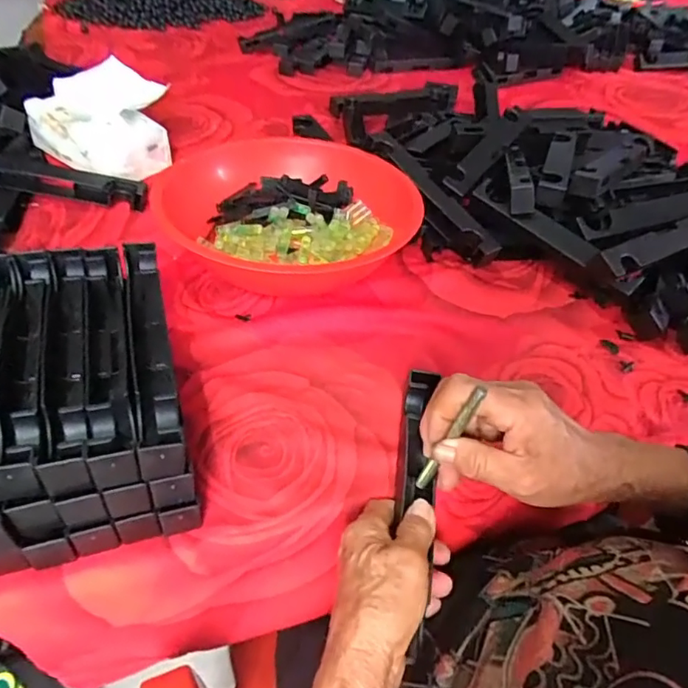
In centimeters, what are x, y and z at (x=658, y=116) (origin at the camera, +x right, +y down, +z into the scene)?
(59.8, -43.2, 102.7)

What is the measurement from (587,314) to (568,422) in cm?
27.7

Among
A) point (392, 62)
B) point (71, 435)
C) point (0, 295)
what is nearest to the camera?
point (71, 435)

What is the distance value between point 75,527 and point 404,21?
112.1cm

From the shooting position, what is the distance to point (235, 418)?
1.360 ft

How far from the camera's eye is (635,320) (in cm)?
54.1

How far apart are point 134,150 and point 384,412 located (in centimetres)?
45.3

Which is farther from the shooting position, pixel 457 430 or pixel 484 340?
pixel 484 340

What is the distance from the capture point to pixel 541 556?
339mm

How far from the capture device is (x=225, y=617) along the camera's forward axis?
377 mm

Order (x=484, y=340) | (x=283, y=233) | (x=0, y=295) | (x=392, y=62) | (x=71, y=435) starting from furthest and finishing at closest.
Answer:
(x=392, y=62) → (x=283, y=233) → (x=484, y=340) → (x=0, y=295) → (x=71, y=435)

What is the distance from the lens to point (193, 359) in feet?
1.513

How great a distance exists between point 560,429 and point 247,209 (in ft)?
1.376

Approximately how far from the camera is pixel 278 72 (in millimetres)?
1016

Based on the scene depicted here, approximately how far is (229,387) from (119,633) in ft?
0.598

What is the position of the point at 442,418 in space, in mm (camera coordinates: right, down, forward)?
(60, 45, 328)

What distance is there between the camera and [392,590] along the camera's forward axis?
0.281 metres

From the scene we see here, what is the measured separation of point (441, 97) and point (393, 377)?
1.988 ft

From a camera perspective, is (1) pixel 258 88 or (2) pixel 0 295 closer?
(2) pixel 0 295

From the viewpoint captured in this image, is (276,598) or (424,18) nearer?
(276,598)

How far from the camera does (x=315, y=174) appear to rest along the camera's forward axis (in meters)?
0.615

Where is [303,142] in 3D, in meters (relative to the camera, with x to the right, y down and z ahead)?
(-0.045, -0.227, 0.611)

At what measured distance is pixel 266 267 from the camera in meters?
0.429
